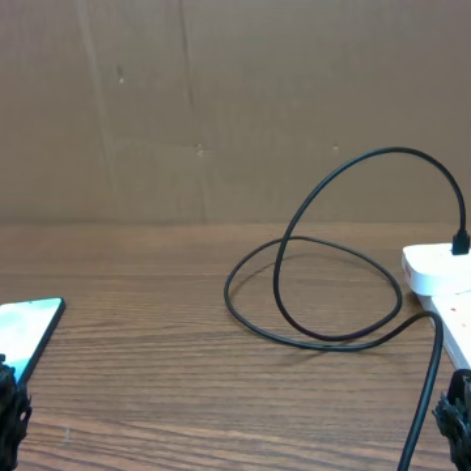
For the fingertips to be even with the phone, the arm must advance 272 millimetres.
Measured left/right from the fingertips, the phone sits 227 millimetres to the left.
